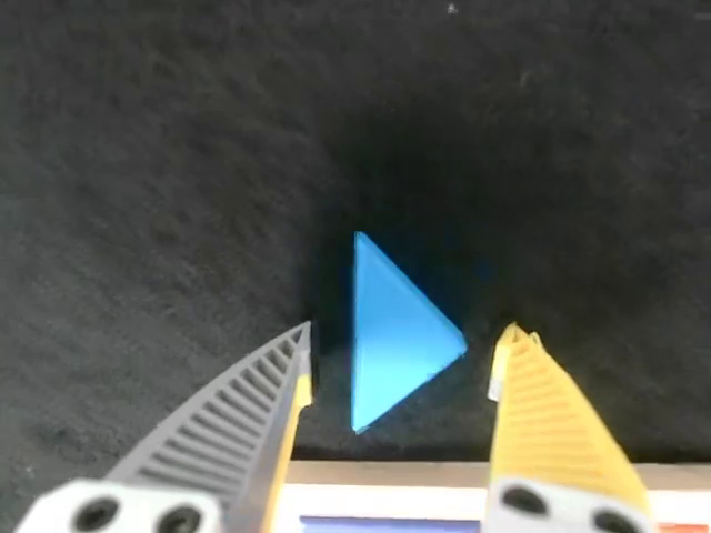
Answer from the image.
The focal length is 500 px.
From the camera, how far is the blue triangle, in centimeters? Digits only. It may not be in the frame, in which case answer "not visible".
11.1
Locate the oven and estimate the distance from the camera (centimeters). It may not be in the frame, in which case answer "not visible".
not visible
